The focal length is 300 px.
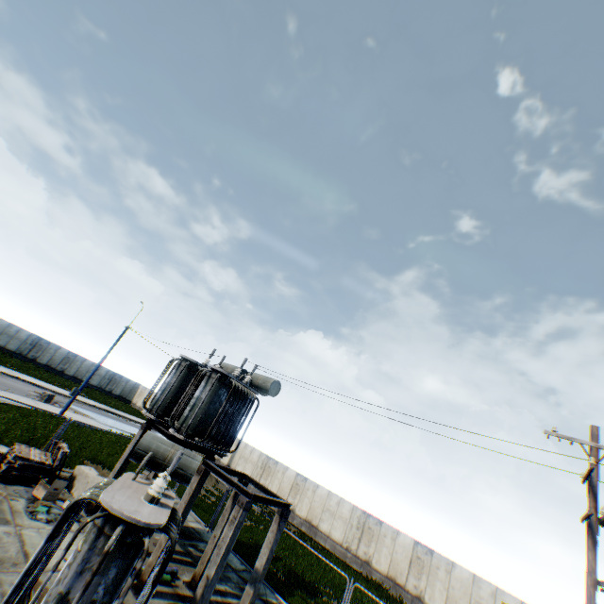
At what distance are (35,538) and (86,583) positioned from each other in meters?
6.05

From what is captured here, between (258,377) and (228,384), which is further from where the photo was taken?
(258,377)

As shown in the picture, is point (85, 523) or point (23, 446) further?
point (23, 446)

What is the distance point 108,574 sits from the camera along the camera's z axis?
535 centimetres

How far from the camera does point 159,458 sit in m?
8.26

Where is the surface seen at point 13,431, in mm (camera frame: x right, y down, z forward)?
(-13970, 6288, 14633)

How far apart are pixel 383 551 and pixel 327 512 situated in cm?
506

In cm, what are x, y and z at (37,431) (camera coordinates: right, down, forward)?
(-1375, 674, 1569)

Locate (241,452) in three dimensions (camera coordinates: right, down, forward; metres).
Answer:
(-6.58, 16.28, 32.66)

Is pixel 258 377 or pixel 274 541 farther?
pixel 258 377

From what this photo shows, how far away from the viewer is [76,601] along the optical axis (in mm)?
4844

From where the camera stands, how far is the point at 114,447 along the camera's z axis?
1959cm

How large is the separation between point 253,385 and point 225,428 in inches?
100

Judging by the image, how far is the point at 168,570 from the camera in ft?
33.0

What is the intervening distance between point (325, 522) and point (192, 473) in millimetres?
21678

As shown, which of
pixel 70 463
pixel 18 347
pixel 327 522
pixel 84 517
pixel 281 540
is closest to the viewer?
pixel 84 517

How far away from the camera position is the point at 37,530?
29.8 feet

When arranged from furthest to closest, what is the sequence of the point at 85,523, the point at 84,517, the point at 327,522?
the point at 327,522
the point at 84,517
the point at 85,523

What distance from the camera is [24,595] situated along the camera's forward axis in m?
6.00

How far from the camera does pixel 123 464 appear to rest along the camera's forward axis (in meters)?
12.2

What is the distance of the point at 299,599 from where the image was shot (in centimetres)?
1298

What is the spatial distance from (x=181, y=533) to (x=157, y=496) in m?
9.60

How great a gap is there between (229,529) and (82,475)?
8275 millimetres
